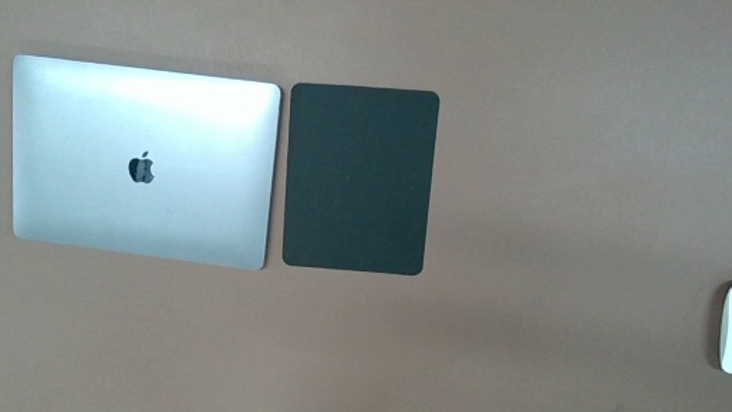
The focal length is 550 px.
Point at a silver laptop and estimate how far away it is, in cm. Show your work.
Position in the image: (144, 161)
Endpoints: (14, 147), (272, 177)
Apparent size = √((272 − 14)² + (177 − 147)²) = 260 px
Physical size ≈ 30.5 cm
Depth = focal length × physical size / apparent size = 550 × 30.5 / 260 = 64.5 cm
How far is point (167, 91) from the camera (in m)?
0.612
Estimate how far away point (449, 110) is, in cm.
60.7
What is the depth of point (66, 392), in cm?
69.8
